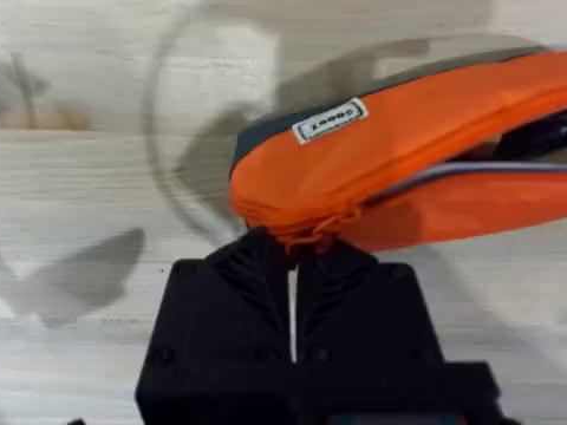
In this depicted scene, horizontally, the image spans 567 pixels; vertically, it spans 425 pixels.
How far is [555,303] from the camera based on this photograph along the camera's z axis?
12.46 inches

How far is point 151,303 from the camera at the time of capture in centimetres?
31.3

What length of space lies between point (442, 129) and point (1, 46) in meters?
0.25

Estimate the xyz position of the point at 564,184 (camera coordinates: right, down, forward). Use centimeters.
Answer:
(11.1, -1.1, 17.0)

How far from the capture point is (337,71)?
26.0 centimetres

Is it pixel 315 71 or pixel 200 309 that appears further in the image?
pixel 315 71

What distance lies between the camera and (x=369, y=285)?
135mm

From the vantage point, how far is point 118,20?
0.25m

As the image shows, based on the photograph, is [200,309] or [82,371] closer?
[200,309]

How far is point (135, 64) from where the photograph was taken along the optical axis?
258 millimetres

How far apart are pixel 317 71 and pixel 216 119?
0.07m

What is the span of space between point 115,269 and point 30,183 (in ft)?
0.26

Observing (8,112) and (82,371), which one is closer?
(8,112)

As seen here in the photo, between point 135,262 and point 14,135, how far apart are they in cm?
11.0

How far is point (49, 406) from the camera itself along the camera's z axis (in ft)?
1.12

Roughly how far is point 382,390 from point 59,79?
0.26 metres

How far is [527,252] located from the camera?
30.2cm

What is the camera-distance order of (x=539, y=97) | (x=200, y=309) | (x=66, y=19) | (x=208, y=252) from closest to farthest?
1. (x=200, y=309)
2. (x=539, y=97)
3. (x=66, y=19)
4. (x=208, y=252)

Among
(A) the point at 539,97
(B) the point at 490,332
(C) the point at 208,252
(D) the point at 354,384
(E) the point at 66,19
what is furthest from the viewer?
(B) the point at 490,332

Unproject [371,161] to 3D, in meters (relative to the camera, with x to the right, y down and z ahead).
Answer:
(0.039, -0.023, 0.190)

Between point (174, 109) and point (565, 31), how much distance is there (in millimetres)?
240

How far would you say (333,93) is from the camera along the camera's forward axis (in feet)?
0.87

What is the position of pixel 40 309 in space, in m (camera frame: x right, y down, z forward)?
(-0.174, 0.070, 0.313)
